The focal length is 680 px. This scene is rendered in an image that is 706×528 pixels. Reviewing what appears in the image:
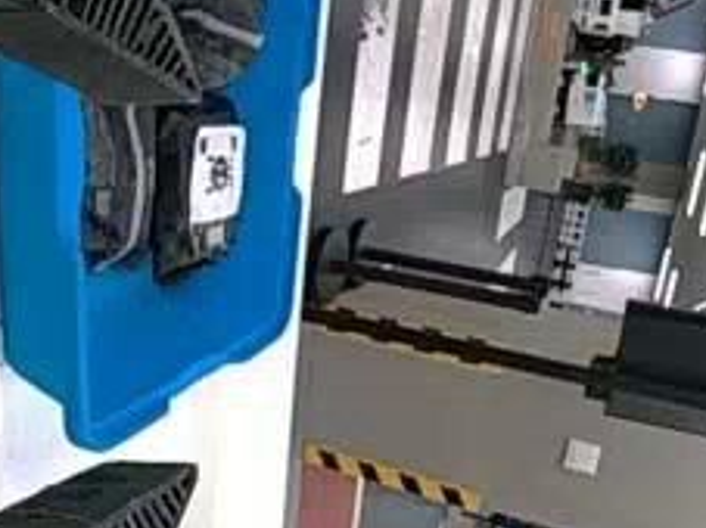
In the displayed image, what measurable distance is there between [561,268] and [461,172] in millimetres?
6649

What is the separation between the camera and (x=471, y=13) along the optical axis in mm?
4093

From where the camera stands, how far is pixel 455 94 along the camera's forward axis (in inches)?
163.60

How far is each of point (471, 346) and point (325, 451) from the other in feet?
4.496

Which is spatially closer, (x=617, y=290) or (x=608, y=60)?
(x=608, y=60)

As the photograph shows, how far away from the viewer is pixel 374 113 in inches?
118.12

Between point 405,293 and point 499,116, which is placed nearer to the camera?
point 405,293

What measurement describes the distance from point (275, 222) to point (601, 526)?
2.517 m

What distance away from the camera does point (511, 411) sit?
2602 mm

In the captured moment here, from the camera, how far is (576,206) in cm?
1097.1

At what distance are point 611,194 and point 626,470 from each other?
9.546 m

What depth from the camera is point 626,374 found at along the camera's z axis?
1.684 m

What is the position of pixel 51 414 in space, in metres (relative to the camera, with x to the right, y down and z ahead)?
(-0.185, 0.094, 0.441)

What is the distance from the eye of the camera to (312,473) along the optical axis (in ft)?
10.383

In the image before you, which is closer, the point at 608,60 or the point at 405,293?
the point at 405,293

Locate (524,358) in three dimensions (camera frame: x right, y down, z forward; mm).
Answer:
(463, 256, 1765)

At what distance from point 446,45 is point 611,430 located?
2321mm

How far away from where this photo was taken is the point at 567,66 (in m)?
9.197

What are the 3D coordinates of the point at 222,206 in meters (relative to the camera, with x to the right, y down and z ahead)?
(-0.091, -0.041, 0.500)

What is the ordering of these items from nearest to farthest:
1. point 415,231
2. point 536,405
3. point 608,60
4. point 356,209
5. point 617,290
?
point 536,405 < point 356,209 < point 415,231 < point 608,60 < point 617,290

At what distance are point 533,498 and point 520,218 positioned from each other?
633.9cm

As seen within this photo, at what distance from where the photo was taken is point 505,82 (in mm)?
5571

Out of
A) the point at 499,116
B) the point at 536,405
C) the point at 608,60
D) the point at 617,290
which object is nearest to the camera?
the point at 536,405
